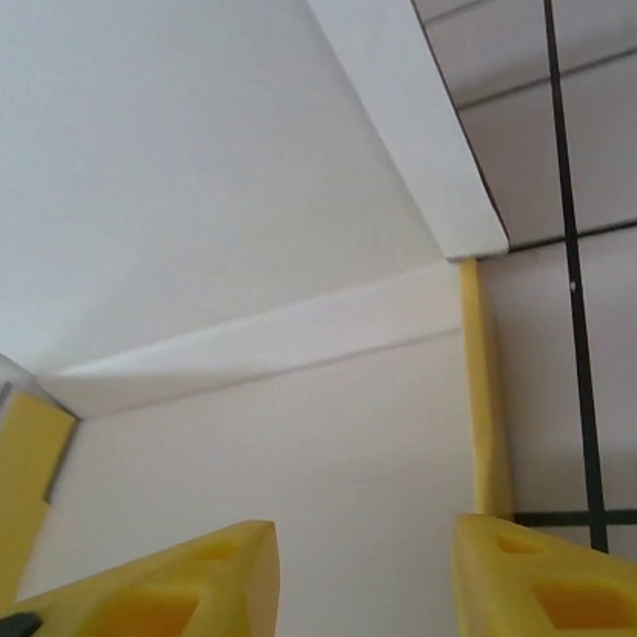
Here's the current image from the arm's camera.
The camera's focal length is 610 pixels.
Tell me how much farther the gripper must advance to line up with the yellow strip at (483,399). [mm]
The yellow strip at (483,399): 66 millimeters.

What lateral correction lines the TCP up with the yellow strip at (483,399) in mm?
Estimate: 33 millimeters right.

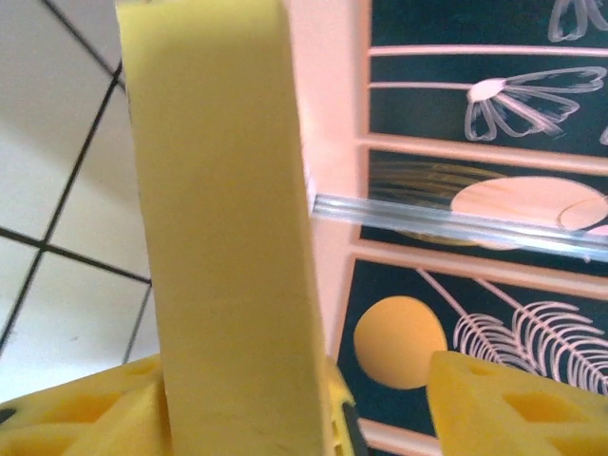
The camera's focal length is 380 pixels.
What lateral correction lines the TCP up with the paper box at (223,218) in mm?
Estimate: 14 millimeters left.

